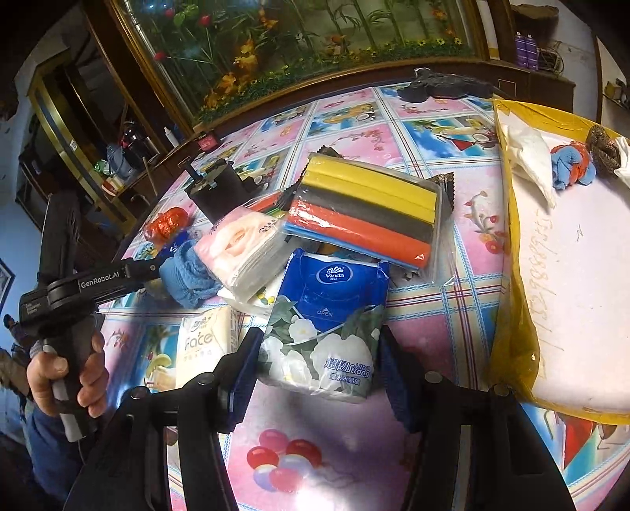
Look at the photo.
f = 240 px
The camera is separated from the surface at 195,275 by 184 mm.
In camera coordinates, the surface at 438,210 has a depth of 134 mm.
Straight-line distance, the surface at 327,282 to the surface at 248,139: 484 mm.
